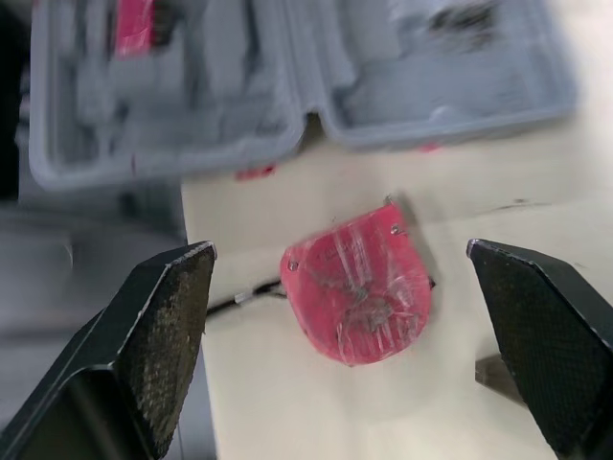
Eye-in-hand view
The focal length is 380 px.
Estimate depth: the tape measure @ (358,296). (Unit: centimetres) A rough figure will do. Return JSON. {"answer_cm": 15}
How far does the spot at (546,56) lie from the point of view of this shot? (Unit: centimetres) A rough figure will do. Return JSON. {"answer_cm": 17}
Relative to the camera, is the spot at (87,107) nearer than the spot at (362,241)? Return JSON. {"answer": false}
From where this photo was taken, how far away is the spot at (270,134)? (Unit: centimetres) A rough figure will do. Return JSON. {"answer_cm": 16}
